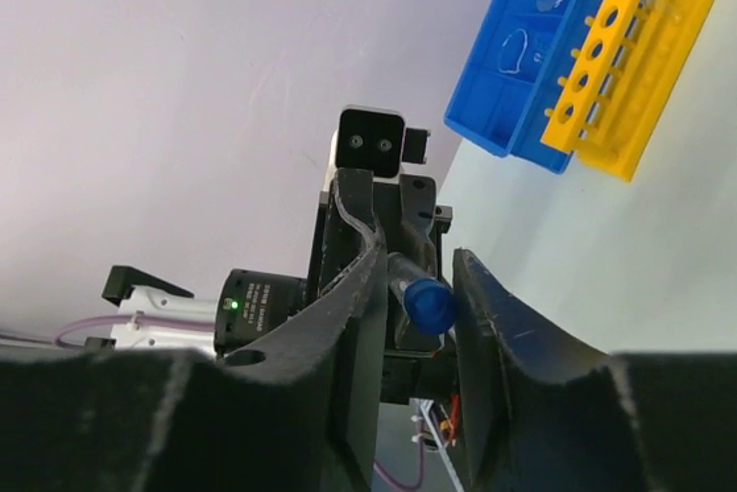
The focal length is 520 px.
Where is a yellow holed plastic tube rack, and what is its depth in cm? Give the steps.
Pixel: (648, 21)
Edge pixels: (590, 18), (683, 62)
Apparent size = sqrt((683 - 590)^2 + (62 - 18)^2) = 103 px
Real size ≈ 10.2 cm
Depth = focal length * real size / apparent size = 520 * 10.2 / 103 = 51.5 cm
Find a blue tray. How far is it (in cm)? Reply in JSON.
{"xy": [504, 94], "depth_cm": 74.0}
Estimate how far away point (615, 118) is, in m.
0.541
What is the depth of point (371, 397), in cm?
9.4
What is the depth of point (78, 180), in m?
0.750
